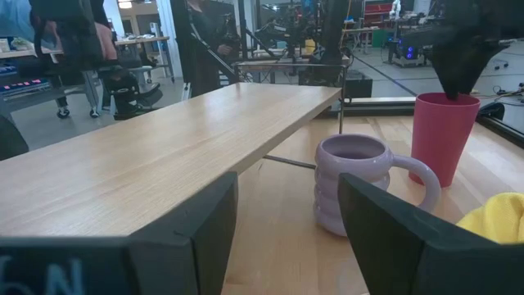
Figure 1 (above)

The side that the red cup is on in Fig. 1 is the right.
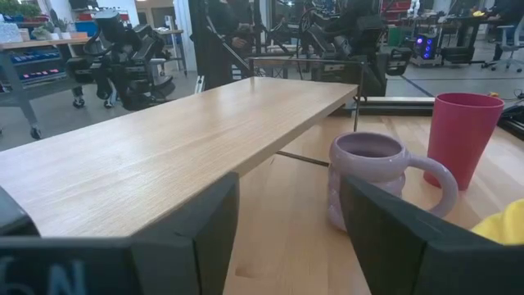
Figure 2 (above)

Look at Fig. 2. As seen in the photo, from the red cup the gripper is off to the left.
